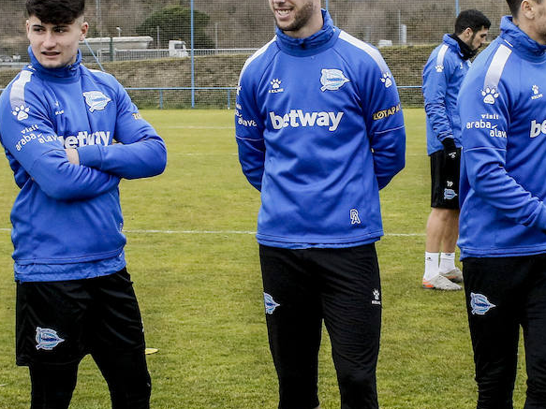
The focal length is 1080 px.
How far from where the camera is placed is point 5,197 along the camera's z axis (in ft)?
49.6

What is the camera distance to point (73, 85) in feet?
13.3

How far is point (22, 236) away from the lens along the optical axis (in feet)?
13.0

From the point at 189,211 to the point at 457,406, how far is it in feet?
26.8

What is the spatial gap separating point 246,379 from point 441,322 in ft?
6.17

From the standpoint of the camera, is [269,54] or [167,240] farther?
[167,240]

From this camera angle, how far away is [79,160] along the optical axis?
3894 millimetres

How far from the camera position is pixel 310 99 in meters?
3.90

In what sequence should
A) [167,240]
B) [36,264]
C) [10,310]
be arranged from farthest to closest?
1. [167,240]
2. [10,310]
3. [36,264]

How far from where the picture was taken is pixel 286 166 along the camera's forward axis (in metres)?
3.96

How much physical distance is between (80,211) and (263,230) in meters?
0.67

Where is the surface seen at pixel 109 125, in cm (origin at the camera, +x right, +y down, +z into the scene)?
(-62, -30, 414)

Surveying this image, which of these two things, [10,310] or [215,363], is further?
[10,310]

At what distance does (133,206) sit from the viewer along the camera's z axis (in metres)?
14.2

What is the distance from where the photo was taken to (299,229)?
393 centimetres

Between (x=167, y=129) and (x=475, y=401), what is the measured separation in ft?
77.3

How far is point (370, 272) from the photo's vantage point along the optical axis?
3966 millimetres

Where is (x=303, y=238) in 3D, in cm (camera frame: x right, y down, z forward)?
(11, 12, 392)

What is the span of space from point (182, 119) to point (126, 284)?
2960 centimetres

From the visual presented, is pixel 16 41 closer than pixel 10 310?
No

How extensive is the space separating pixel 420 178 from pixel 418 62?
25.3 metres

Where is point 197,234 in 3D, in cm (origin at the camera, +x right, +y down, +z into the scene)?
(-82, 33, 1178)

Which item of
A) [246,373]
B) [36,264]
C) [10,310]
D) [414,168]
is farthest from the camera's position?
[414,168]
